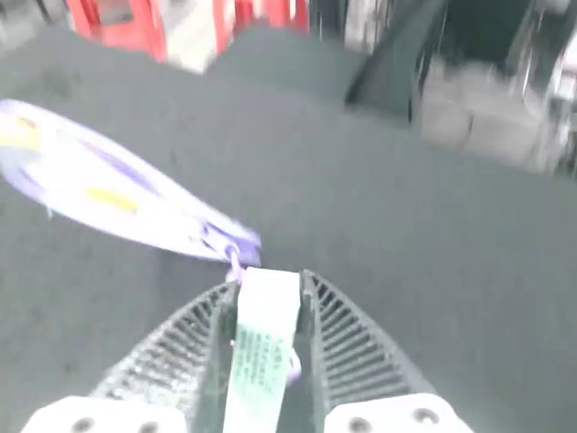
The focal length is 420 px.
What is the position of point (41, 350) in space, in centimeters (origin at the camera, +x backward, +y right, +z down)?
(-35.3, -20.8, 11.3)

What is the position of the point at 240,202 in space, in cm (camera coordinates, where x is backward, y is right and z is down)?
(-42.0, -4.8, -1.4)

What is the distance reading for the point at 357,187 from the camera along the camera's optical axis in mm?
423

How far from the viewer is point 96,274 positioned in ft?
1.264

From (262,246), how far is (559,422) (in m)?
0.271

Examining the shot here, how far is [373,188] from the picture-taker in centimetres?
42.2

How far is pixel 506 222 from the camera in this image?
0.396 meters

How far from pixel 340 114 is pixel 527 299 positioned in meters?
0.265

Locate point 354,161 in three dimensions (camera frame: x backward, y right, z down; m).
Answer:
(-0.440, 0.070, -0.058)

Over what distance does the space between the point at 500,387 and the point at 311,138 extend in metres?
0.291

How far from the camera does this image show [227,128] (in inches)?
18.59

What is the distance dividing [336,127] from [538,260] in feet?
0.780

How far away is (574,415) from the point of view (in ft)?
1.025

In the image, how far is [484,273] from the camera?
0.371 m

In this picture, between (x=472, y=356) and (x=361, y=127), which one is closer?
(x=472, y=356)

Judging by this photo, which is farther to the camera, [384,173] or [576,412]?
[384,173]

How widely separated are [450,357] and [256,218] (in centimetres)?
20.9

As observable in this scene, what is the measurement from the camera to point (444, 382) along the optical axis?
32.8cm

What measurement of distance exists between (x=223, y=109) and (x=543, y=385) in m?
0.409

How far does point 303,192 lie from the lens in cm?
42.4
